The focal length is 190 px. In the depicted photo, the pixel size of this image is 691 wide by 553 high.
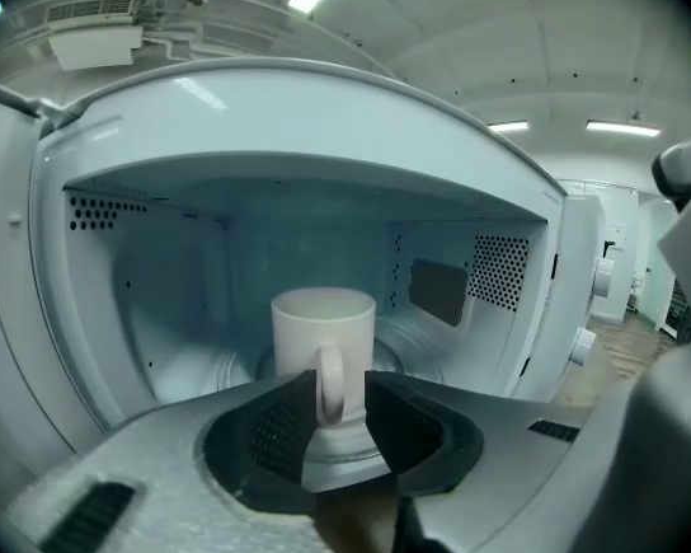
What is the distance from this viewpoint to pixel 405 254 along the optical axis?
0.310 m

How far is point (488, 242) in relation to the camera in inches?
6.47

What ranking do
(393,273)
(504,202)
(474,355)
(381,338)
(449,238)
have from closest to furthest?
1. (504,202)
2. (474,355)
3. (449,238)
4. (381,338)
5. (393,273)

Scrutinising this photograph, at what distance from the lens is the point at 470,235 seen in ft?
0.606

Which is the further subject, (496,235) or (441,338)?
(441,338)

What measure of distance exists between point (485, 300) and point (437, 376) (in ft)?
0.352

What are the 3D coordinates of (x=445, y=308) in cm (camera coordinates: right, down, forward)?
(12.6, 4.0, 22.4)

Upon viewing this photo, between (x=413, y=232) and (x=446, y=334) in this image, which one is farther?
(x=413, y=232)

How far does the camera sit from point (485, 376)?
15.8 cm

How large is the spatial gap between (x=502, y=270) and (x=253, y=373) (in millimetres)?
269

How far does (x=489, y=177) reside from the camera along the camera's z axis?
78 mm

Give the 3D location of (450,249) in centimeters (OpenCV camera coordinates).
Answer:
(12.7, -3.3, 21.6)

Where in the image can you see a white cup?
[323,331]

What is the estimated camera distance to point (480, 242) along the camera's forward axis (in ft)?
0.565

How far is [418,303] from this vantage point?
276 mm

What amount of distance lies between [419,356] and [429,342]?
0.081 ft

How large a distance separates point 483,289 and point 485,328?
40 mm

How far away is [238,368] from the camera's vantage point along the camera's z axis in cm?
18.4
